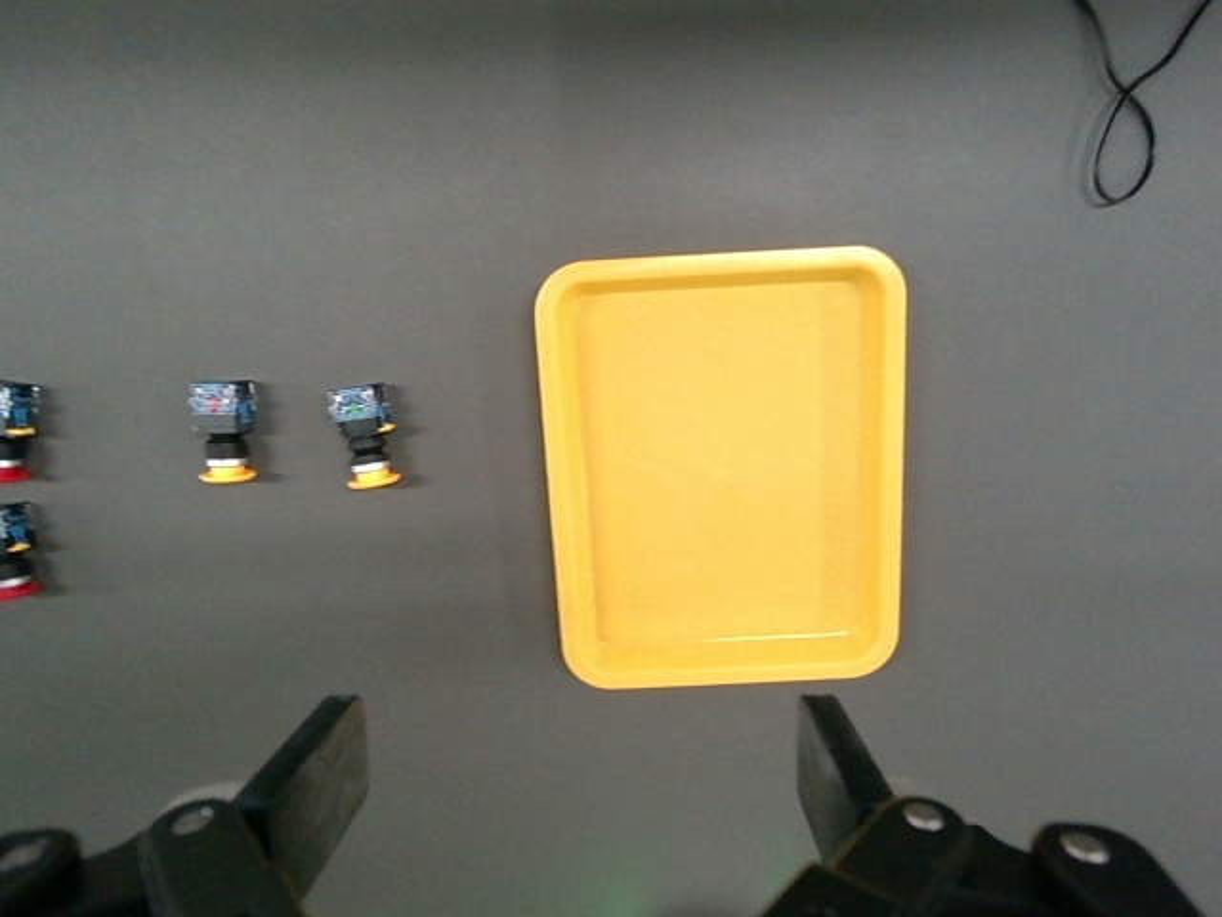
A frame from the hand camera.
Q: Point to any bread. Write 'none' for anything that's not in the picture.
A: none
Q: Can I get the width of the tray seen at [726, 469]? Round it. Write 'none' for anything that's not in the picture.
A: It's about 11 inches across.
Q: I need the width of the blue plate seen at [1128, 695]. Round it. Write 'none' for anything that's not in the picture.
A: none
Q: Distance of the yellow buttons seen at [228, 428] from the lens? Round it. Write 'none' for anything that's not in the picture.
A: About 22 inches.
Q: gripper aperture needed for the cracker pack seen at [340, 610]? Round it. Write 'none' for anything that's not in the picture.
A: none
